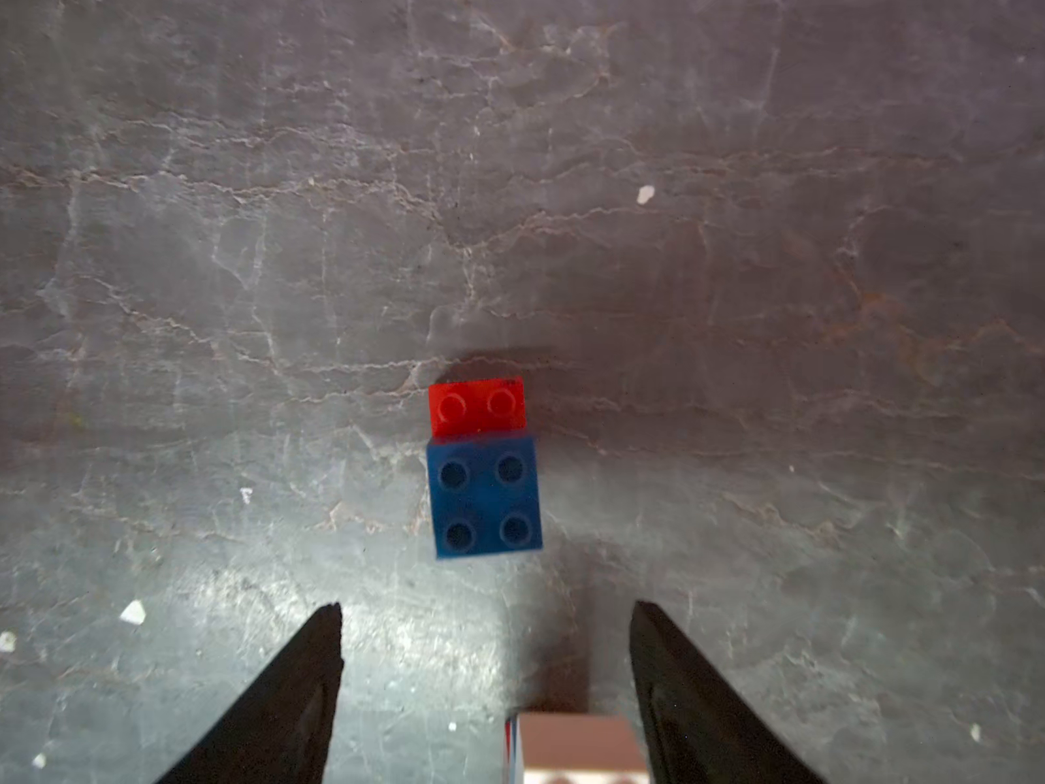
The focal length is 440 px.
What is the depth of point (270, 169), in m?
0.162
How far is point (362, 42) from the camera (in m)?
0.162
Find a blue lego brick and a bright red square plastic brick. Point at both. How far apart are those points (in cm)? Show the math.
Blue lego brick: pixel (482, 469), depth ~ 12.8 cm
Bright red square plastic brick: pixel (473, 406), depth ~ 14.5 cm
Gap in the image plane ~ 1.6 cm
Depth gap = 14.5 - 12.8 = 1.7 cm
Straight-line distance = sqrt(gap in the image plane**2 + depth gap**2) = sqrt(1.6**2 + 1.7**2) = 2.3 cm
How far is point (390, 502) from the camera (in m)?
0.166
